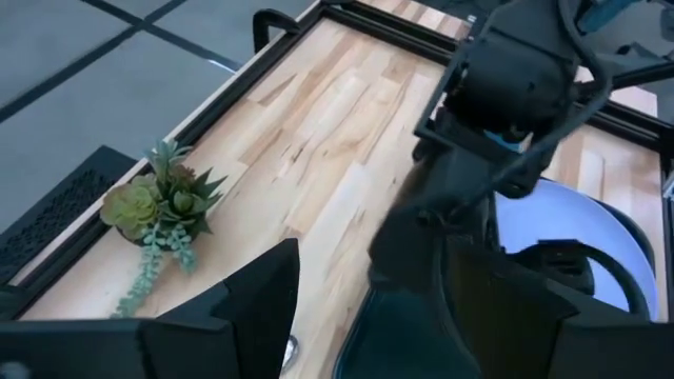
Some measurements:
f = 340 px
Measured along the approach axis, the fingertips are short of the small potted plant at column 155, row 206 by 26 centimeters.
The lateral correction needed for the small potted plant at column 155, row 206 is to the left.
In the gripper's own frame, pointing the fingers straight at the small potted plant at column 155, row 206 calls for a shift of 22 centimeters left and 9 centimeters down.
